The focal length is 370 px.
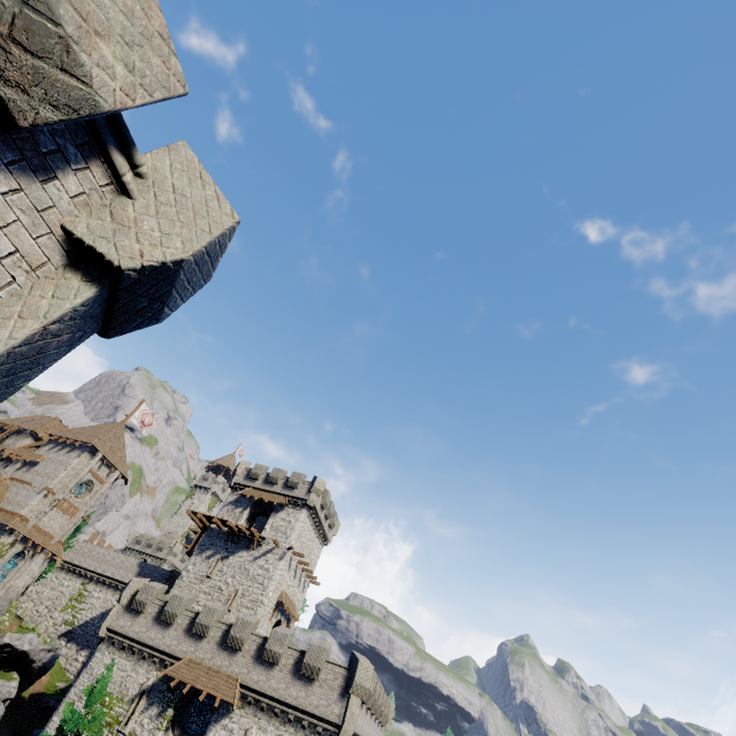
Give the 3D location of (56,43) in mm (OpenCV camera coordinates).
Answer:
(-2379, -2485, 2814)

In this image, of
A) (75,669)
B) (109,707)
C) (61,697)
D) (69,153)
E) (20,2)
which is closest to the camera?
(20,2)

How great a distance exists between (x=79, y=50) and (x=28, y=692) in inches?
2082

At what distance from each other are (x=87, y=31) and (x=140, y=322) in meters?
2.75

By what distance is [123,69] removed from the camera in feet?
10.7

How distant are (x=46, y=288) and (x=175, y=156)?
2.40 metres

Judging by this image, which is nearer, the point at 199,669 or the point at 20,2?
the point at 20,2

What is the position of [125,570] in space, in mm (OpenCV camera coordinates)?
(-29540, 24769, 44906)

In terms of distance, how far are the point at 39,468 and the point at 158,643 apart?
2308 cm

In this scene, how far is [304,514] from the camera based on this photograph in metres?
40.1

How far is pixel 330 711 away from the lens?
925 inches

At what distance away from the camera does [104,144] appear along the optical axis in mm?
3607

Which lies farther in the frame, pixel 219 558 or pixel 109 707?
pixel 219 558

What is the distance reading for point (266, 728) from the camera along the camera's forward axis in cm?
2353

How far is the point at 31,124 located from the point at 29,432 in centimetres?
5333

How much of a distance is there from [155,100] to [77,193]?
119cm

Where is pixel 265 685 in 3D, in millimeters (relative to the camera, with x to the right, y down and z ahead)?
(-6944, 21453, 24828)

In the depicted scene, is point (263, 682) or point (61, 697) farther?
point (61, 697)

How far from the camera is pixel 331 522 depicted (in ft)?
151

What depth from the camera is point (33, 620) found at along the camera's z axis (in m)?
41.9

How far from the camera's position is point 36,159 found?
316 centimetres

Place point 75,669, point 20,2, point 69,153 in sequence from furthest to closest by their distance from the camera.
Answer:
point 75,669 > point 69,153 > point 20,2

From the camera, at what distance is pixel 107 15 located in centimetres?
309
